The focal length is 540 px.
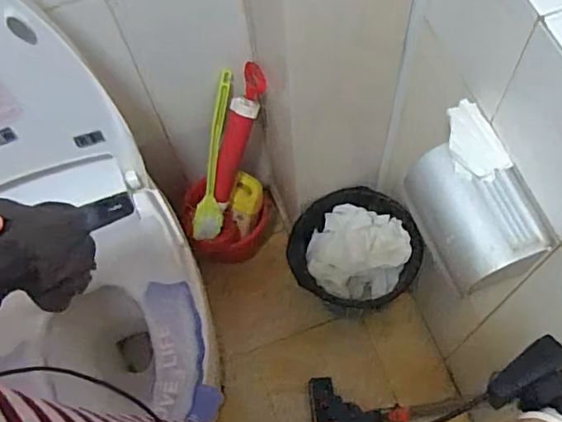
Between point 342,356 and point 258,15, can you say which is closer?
point 258,15

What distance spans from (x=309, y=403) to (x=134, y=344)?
1.465 ft

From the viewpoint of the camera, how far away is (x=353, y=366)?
1.35 m

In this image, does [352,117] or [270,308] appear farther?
[270,308]

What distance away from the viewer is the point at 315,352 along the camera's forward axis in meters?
1.40

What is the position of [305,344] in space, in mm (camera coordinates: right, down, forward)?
(67, 357, 1418)

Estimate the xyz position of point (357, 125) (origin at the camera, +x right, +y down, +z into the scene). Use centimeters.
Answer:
(16.3, -17.6, 114.8)

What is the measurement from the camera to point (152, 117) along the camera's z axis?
1.27m

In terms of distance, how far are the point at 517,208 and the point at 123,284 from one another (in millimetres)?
731

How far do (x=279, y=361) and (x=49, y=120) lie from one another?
0.80 metres

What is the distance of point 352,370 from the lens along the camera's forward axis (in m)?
1.34

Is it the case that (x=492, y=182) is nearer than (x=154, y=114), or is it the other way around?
(x=492, y=182)

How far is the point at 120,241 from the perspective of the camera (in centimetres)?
107.4

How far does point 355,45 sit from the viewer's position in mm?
978

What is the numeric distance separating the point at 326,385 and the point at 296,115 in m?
0.66

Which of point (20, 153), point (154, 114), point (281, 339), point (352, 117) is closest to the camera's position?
point (20, 153)

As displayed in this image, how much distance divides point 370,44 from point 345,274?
52.3 cm

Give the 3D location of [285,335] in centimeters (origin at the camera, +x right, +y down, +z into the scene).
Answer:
(1.5, 33.8, 144.3)

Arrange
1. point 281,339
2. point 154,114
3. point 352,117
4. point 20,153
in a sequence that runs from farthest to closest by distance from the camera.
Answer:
point 281,339
point 154,114
point 352,117
point 20,153

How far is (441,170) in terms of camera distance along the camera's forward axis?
77.7 cm

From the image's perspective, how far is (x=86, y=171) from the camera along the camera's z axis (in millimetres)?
1043

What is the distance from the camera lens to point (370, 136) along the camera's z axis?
3.809 ft

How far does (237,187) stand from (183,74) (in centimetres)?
31.5
